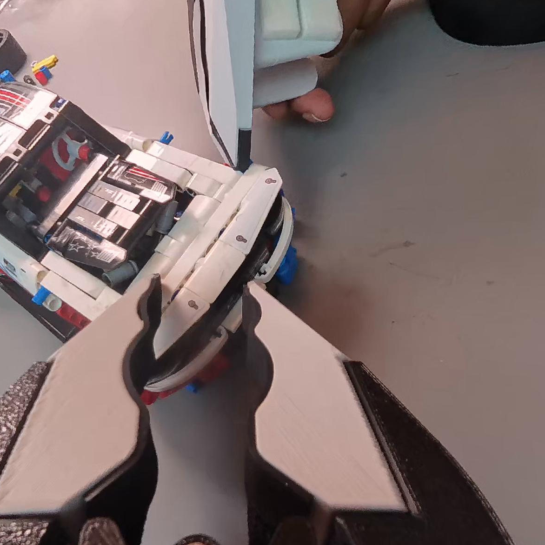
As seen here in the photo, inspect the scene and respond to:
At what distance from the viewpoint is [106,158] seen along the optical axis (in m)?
0.181

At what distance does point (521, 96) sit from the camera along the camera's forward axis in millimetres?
213

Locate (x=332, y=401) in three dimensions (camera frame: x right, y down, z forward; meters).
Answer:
(0.013, 0.029, 0.084)

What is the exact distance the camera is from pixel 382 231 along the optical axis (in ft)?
0.625

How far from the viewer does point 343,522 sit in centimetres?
6.0

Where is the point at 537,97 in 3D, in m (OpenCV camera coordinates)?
(0.118, -0.077, 0.211)

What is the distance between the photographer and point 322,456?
0.229 ft

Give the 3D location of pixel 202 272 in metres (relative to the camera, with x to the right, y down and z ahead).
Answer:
(-0.029, 0.001, 0.146)

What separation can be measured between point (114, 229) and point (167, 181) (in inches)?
1.21

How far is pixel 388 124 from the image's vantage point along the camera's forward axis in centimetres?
22.2

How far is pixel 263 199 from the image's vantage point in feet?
0.529

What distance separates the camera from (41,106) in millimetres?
182

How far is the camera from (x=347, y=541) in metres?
0.059
